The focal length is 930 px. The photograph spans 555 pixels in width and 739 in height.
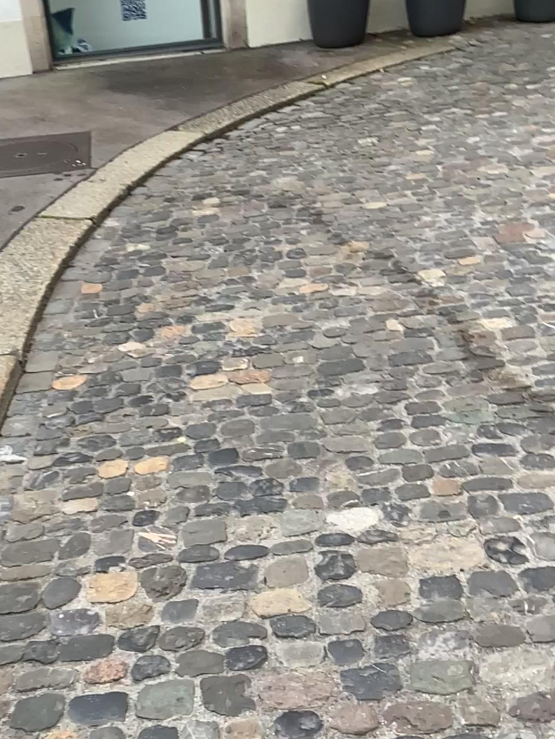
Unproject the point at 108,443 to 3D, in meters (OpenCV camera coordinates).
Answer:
(-0.51, 0.22, 2.78)

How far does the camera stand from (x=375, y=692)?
189cm

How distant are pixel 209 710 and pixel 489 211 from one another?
2.95m

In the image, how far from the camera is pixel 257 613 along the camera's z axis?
2.11m

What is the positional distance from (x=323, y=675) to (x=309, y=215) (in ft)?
9.37

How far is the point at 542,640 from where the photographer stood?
78.9 inches

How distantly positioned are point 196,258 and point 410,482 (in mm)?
1884

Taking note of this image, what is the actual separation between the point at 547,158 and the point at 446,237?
1.10 m

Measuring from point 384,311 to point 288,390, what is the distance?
0.63 metres

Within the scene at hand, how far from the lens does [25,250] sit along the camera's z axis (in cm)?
420

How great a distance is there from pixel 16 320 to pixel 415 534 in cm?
191

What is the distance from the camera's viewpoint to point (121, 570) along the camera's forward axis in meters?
2.27

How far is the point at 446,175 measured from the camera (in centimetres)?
466

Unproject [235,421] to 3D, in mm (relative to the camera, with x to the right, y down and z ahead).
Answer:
(-127, 157, 2838)

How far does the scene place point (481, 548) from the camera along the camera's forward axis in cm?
225

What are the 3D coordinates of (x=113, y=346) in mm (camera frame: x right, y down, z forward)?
(-594, -82, 3348)

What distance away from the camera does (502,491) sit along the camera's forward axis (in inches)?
95.9

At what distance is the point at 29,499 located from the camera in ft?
8.38
